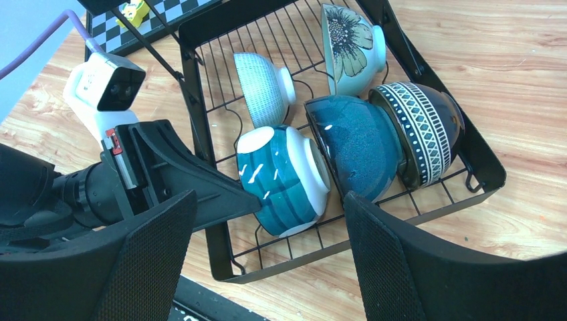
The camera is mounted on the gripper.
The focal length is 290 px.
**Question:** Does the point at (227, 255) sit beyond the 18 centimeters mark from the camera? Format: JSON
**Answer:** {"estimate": true}

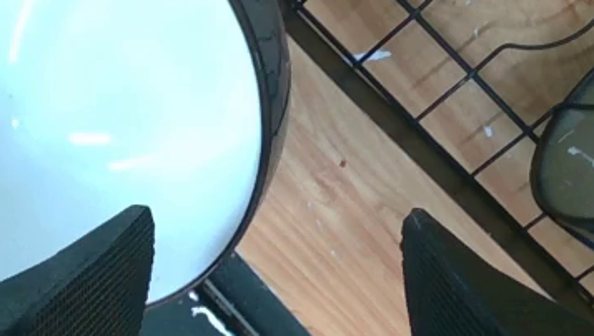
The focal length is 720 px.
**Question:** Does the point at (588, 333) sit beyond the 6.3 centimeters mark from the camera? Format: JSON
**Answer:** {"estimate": true}

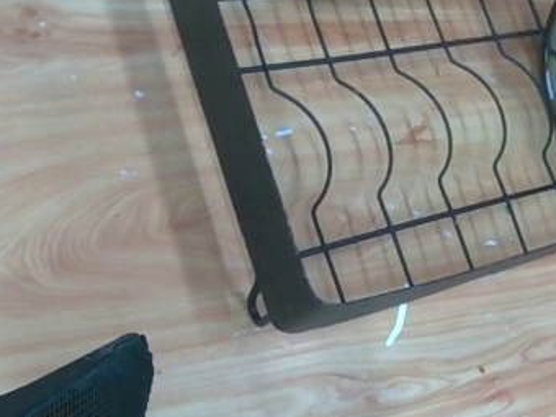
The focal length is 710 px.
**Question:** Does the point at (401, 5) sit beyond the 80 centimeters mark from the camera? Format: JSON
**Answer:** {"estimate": false}

